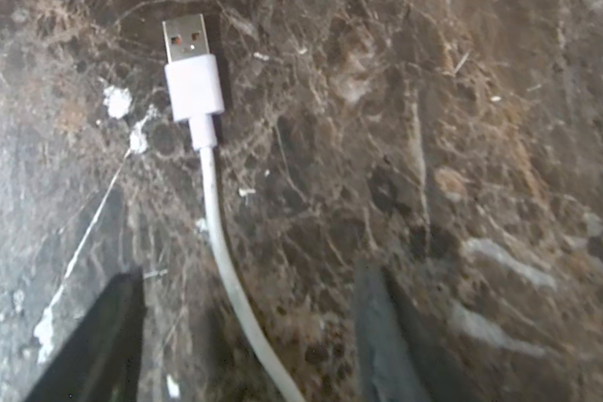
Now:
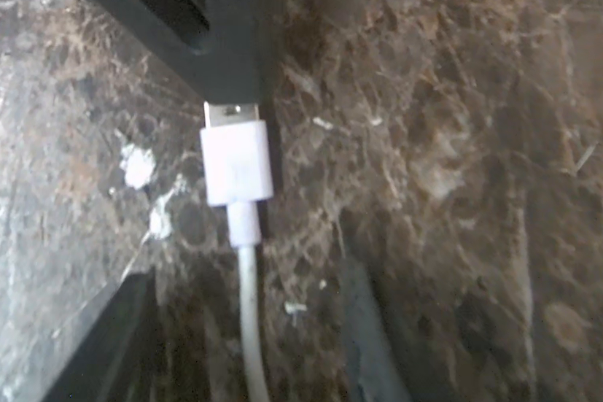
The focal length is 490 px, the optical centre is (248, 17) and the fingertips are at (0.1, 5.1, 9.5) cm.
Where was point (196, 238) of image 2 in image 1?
[167, 149]
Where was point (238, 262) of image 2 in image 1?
[200, 161]
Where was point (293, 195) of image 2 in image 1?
[241, 110]
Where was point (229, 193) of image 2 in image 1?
[189, 110]
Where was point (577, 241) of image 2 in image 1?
[457, 123]
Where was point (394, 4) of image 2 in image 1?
out of view
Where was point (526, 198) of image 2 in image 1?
[418, 95]
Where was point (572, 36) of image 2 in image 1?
out of view
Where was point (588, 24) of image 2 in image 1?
out of view
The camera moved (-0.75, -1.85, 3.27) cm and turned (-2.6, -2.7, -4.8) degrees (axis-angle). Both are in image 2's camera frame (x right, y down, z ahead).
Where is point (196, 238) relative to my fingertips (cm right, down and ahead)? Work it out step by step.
Match in image 1: (167, 149)
Lens distortion: small
With the camera's turn undone = (167, 149) rotated by (2.6, 2.7, 4.8) degrees = (182, 118)
Parallax in y = 118 - 238 = -120 px
Pixels from centre = 118 - 17 = 101 px
Depth = (focal length * move down - pixels from centre * move ahead) / parallax = (490 * (-1.85) - 101 * 3.27) / (-120) = (-906.5 - 330.27) / (-120) = -1236.77 / (-120) = 10.3 cm
Right of the camera ≈ -1.1 cm
Down from the camera ≈ 4.3 cm
From the fingertips = (right, down, depth) - fingertips = (-1.1, 4.3, 10.3) - (0.1, 5.1, 9.5) = (-1.2, -0.8, 0.8) cm
Between the fingers? maybe
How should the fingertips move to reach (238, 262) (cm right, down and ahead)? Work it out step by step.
Match in image 1: (200, 161)
Lens distortion: small
With the camera's turn undone = (200, 161) rotated by (2.6, 2.7, 4.8) degrees = (213, 133)
Parallax in y = 133 - 262 = -129 px
Pixels from centre = 133 - 17 = 116 px
Depth = (focal length * move down - pixels from centre * move ahead) / parallax = (490 * (-1.85) - 116 * 3.27) / (-129) = (-906.5 - 379.32) / (-129) = -1285.82 / (-129) = 10.0 cm
Right of the camera ≈ -0.2 cm
Down from the camera ≈ 4.6 cm
From the fingertips = (right, down, depth) - fingertips = (-0.2, 4.6, 10.0) - (0.1, 5.1, 9.5) = (-0.3, -0.5, 0.5) cm
Between the fingers? maybe
